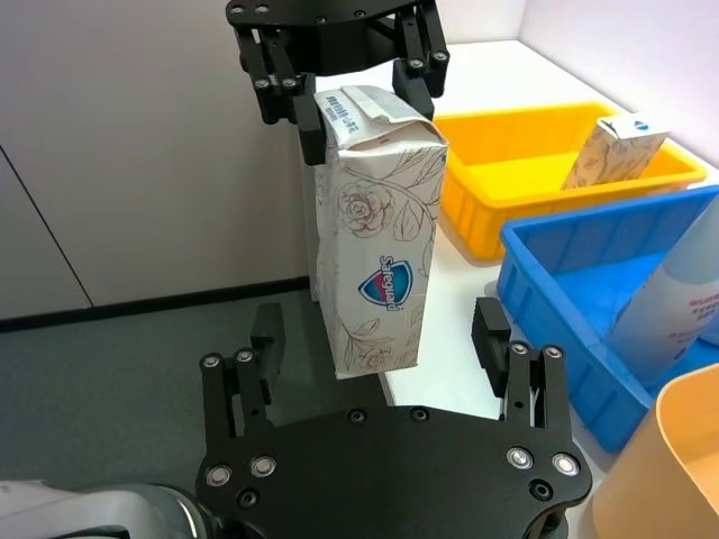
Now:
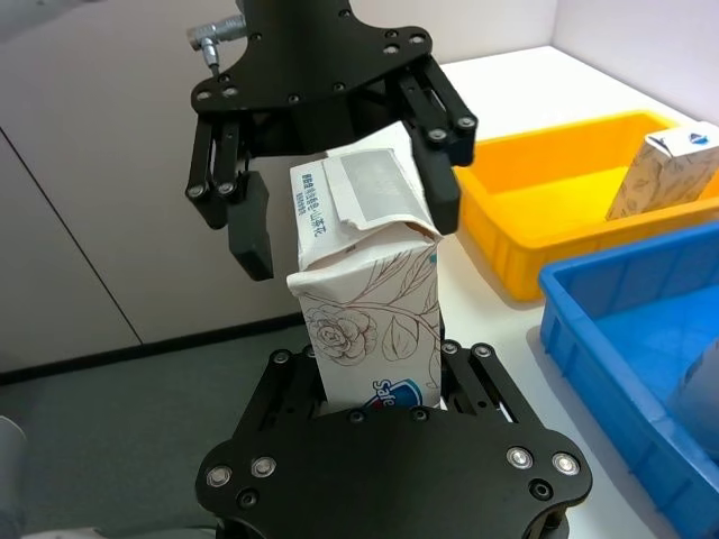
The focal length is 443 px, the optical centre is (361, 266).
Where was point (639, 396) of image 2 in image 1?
[579, 328]
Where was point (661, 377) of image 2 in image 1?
[596, 325]
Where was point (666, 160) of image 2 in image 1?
[614, 141]
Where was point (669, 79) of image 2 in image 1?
[620, 79]
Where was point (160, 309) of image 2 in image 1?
[115, 271]
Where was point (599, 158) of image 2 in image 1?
[556, 143]
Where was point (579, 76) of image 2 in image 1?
[542, 70]
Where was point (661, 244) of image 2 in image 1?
[604, 210]
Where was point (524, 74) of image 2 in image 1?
[493, 63]
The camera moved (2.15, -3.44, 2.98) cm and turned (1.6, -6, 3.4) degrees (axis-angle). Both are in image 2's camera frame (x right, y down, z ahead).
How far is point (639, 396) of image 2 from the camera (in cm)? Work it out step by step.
Match in image 1: (579, 328)
Lens distortion: small
Corrected for the turn = (579, 328) rotated by (-1.6, 6, -3.4) degrees = (645, 329)
Parallax in y = 329 − 396 = -67 px
Pixels from centre = 329 − 266 = 63 px
Depth = (focal length × move down − pixels from centre × move ahead) ÷ parallax = (443 × (-3.44) − 63 × 2.98) ÷ (-67) = (-1523.92 − 187.74) ÷ (-67) = -1711.66 ÷ (-67) = 25.5 cm
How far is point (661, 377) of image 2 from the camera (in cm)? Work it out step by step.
Match in image 1: (596, 325)
Lens distortion: small
Corrected for the turn = (596, 325) rotated by (-1.6, 6, -3.4) degrees = (664, 325)
Parallax in y = 325 − 377 = -52 px
Pixels from centre = 325 − 266 = 59 px
Depth = (focal length × move down − pixels from centre × move ahead) ÷ parallax = (443 × (-3.44) − 59 × 2.98) ÷ (-52) = (-1523.92 − 175.82) ÷ (-52) = -1699.74 ÷ (-52) = 32.7 cm
